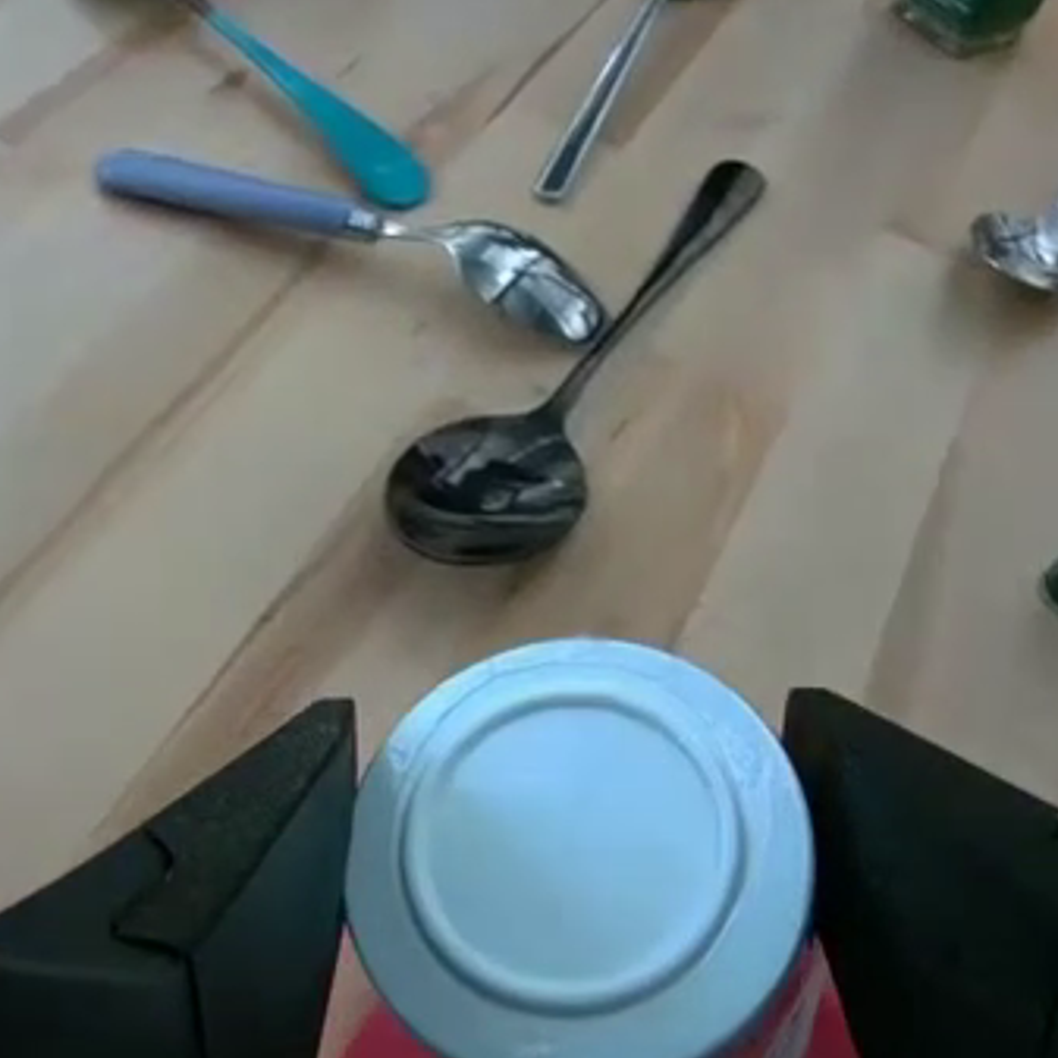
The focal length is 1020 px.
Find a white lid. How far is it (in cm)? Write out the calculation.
Location: (576, 893)
Endpoints: (350, 869), (811, 869)
Span in the image = 811 - 350 = 461 px
Actual span: about 4.2 cm
Distance = focal length * actual span / span in the image = 1020 * 4.2 / 461 = 9.3 cm
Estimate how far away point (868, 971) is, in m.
0.085
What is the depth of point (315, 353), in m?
0.279
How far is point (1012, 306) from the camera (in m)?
0.314
